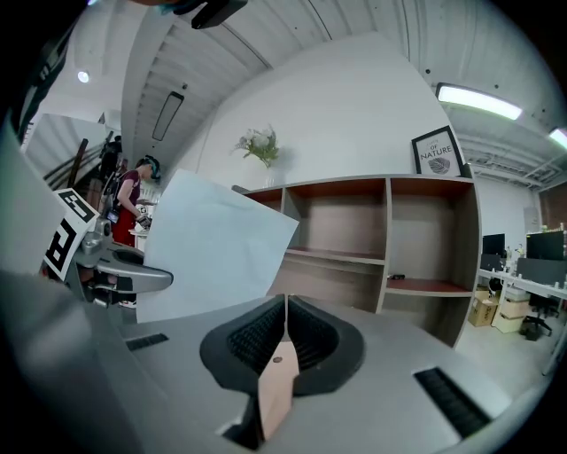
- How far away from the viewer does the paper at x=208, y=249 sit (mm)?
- 185 millimetres
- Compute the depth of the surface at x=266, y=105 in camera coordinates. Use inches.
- 31.7 inches
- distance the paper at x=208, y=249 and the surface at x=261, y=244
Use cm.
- 8.5 centimetres
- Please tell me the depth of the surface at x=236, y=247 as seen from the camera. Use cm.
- 20.4 centimetres
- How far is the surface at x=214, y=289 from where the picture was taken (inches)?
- 7.4 inches
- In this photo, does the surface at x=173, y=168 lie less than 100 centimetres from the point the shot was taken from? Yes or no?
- no
